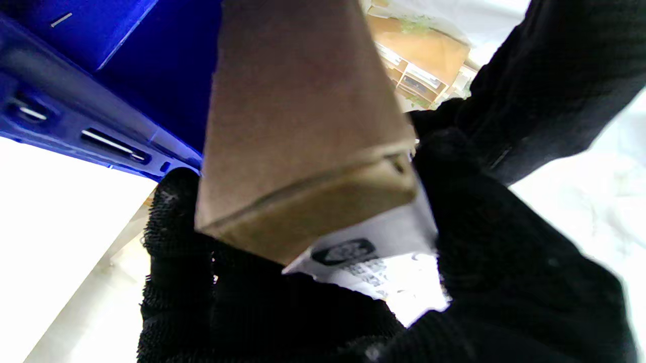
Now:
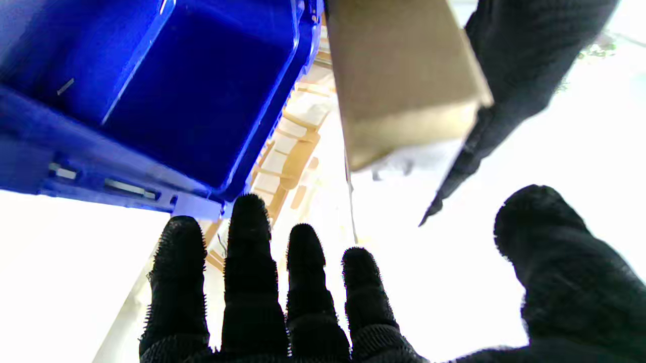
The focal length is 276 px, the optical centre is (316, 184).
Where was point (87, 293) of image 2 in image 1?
[57, 248]
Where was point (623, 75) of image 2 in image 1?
[634, 116]
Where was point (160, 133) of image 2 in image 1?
[160, 91]
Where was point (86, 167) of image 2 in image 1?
[60, 111]
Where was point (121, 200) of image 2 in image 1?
[103, 160]
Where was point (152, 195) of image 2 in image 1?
[141, 159]
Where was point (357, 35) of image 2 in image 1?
moved
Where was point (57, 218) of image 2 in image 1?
[33, 164]
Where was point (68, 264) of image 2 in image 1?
[41, 216]
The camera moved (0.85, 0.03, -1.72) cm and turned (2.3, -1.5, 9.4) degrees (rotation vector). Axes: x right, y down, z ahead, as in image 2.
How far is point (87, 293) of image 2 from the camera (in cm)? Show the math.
Same point in image 1: (57, 248)
Lens distortion: small
With the camera's turn undone = (57, 248) rotated by (-2.3, 1.5, -9.4) degrees = (82, 299)
Parallax in y = 299 − 293 = 6 px, too small to triangulate
Depth ≈ 32.5 cm
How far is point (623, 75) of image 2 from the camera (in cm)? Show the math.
Same point in image 1: (634, 116)
Lens distortion: too large to triangulate
Depth ≈ 85.2 cm
